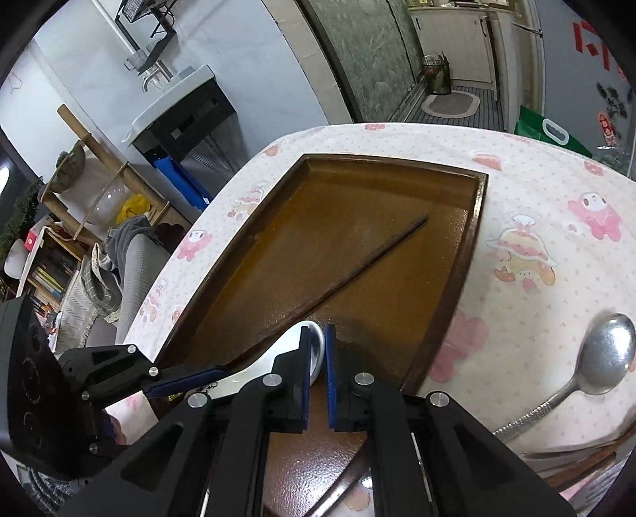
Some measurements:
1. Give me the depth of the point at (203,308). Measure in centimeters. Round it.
19 centimeters
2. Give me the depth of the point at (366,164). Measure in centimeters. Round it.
19 centimeters
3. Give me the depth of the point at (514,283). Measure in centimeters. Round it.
12 centimeters
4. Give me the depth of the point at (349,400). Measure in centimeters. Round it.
7 centimeters
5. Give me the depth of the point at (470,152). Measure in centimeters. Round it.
18 centimeters
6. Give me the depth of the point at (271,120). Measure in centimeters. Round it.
77 centimeters
